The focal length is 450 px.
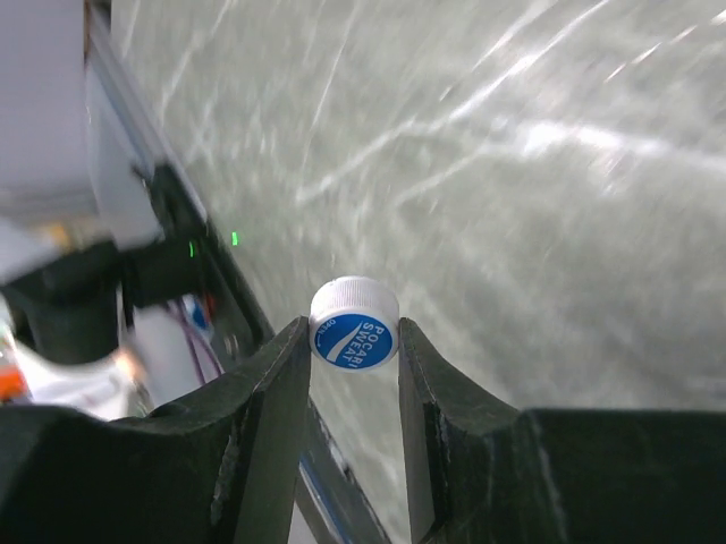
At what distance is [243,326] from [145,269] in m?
0.091

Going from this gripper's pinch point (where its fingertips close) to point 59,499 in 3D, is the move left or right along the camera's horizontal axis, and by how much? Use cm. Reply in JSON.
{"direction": "left", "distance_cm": 1.8}

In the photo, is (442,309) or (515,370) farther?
(442,309)

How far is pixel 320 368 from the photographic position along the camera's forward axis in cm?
32.6

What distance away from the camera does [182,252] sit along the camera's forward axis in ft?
1.265

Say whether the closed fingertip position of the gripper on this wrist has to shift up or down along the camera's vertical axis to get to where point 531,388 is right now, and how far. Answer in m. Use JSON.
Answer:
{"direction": "down", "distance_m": 0.034}

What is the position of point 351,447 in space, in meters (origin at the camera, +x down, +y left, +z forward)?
(0.130, 0.015, 0.327)

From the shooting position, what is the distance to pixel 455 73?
18.2 centimetres

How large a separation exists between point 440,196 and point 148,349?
24.18 inches

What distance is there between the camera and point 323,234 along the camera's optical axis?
278 mm

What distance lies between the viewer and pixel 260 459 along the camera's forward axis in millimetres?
74

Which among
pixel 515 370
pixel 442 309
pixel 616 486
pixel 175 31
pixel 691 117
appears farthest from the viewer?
pixel 175 31

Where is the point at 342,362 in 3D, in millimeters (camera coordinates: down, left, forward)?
(29, 9, 142)

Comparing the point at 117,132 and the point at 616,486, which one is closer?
the point at 616,486

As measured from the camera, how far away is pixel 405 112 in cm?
20.6

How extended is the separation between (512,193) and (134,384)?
0.790 m

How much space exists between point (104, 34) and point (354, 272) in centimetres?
39.7

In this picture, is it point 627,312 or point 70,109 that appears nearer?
point 627,312

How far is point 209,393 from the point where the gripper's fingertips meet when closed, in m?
0.071

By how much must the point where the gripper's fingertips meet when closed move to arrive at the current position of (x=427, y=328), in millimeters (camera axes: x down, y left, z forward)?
(12, -35, 86)

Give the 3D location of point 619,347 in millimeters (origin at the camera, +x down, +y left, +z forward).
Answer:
(29, -93, 165)

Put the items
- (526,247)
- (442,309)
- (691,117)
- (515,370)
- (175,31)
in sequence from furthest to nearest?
1. (175,31)
2. (442,309)
3. (515,370)
4. (526,247)
5. (691,117)

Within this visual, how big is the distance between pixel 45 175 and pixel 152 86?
313 mm

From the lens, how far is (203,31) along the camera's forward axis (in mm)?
315

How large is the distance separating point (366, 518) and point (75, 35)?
55.8 centimetres

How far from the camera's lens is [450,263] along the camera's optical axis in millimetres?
212

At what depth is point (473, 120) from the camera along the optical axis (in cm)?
18.2
